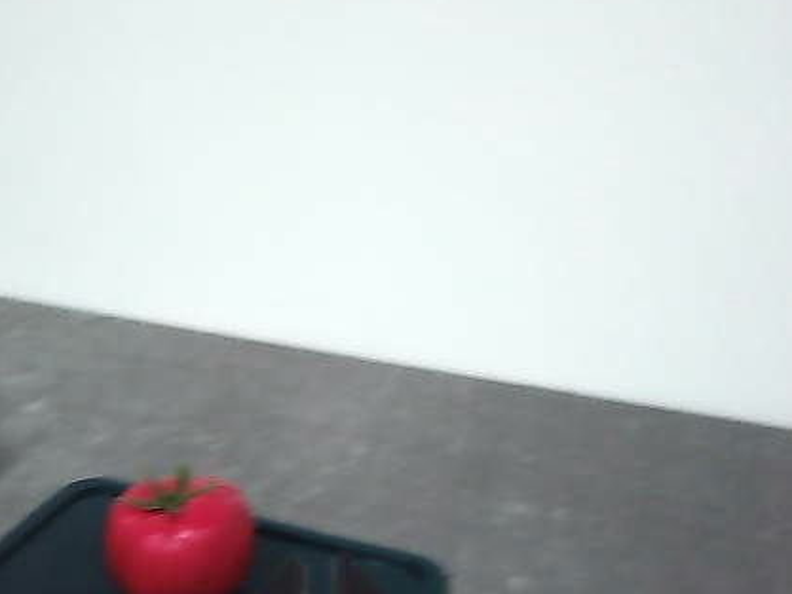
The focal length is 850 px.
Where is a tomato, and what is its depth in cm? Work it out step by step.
Position in the image: (179, 534)
Edges: (105, 541), (253, 541)
Size in pixels = 253 - 105 = 148 px
True size ≈ 8.0 cm
Distance from the camera = focal length × true size / size in pixels = 850 × 8.0 / 148 = 45.9 cm
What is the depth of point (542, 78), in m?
0.649
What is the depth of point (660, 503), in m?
0.591
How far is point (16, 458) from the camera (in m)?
0.634
